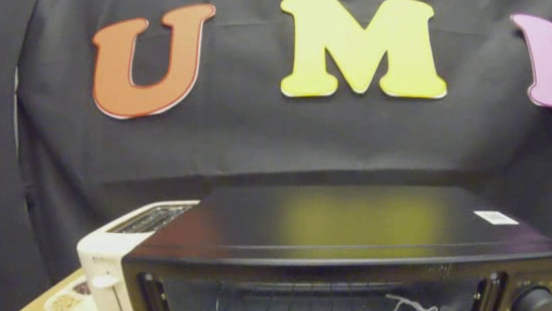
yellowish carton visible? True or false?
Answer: False.
Check whether the distance from the camera to the toaster oven seen at x=346, y=281 exceeds 7.8cm. True or false?
Answer: True.
